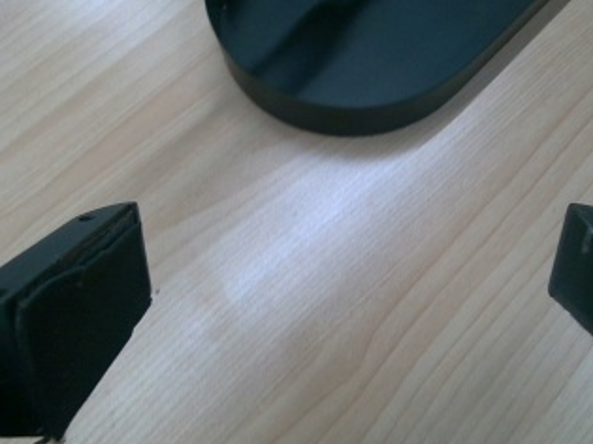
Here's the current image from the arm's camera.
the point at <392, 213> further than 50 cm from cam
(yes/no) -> No
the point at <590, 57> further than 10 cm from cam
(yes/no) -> Yes
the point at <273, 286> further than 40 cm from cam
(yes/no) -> No
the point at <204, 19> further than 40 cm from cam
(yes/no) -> No
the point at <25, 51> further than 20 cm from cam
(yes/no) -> Yes
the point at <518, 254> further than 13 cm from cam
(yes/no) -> Yes
